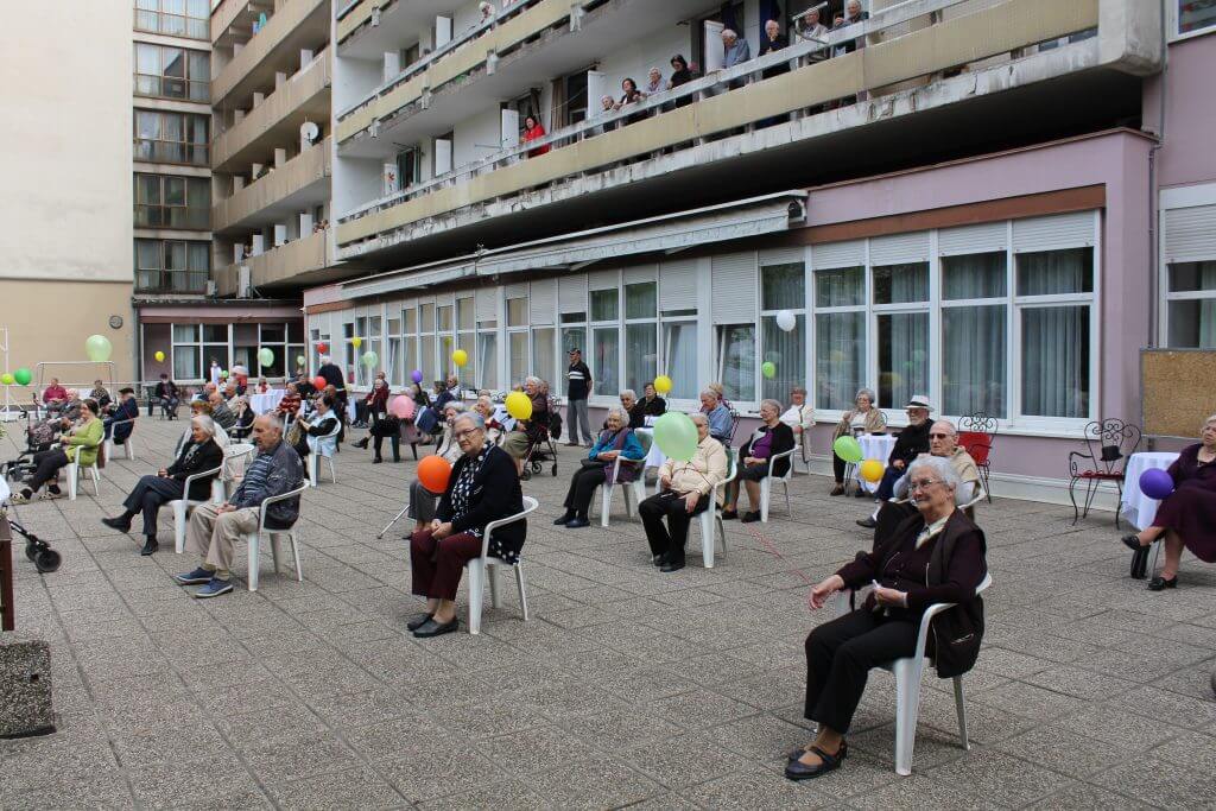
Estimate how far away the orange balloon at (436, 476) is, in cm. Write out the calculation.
Endpoints: (434, 454), (434, 494)
Real size ≈ 28.6 cm
Size in pixels = 494 - 454 = 40 px
Focal length ≈ 1060 px
Depth = focal length · real size / size in pixels = 1060 · 28.6 / 40 = 757.9 cm
